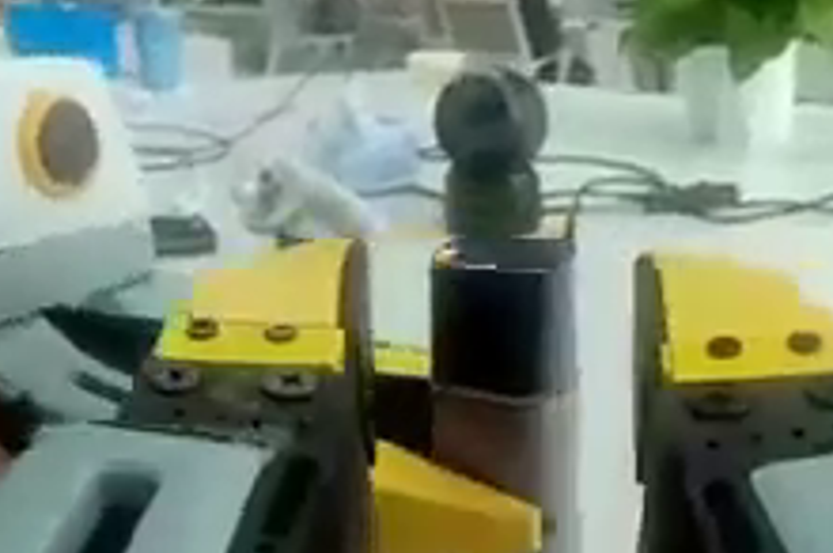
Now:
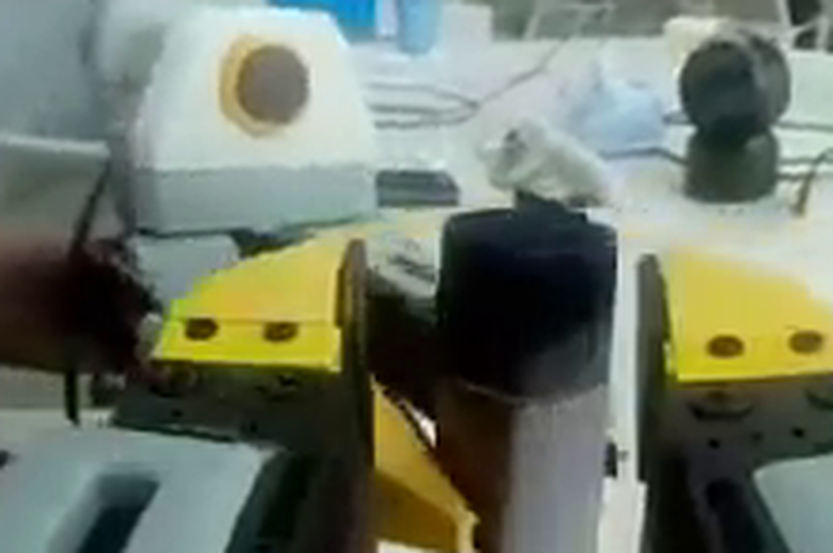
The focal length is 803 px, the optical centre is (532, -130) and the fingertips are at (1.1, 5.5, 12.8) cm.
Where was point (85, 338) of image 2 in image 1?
out of view
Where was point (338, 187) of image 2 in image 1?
[130, 240]
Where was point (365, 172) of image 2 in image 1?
[142, 221]
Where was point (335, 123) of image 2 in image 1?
[118, 175]
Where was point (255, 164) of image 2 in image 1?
[62, 225]
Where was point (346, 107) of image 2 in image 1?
[122, 157]
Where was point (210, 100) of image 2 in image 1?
[10, 158]
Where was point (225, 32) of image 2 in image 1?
[17, 85]
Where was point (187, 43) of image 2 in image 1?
out of view
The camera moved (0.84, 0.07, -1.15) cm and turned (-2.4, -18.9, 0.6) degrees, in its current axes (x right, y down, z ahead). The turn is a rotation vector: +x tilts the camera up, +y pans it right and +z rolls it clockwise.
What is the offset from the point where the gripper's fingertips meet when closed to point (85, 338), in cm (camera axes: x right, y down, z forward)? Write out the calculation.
Match in image 1: out of view, so can't triangulate
Estimated depth ≈ 25.0 cm
Right of the camera ≈ -18.4 cm
Down from the camera ≈ 19.3 cm
Offset = (right, down, depth) − fingertips = (-18.4, 19.3, 25.0) − (1.1, 5.5, 12.8) = (-19.5, 13.8, 12.2) cm
Would the fingertips close on that exact spot? no
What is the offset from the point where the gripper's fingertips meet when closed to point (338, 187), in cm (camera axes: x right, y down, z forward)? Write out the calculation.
Match in image 1: (130, 240)
Lens distortion: too large to triangulate
Estimated depth ≈ 21.9 cm
Right of the camera ≈ -5.7 cm
Down from the camera ≈ 9.4 cm
Offset = (right, down, depth) − fingertips = (-5.7, 9.4, 21.9) − (1.1, 5.5, 12.8) = (-6.8, 3.9, 9.1) cm
Would the fingertips close on that exact spot? no
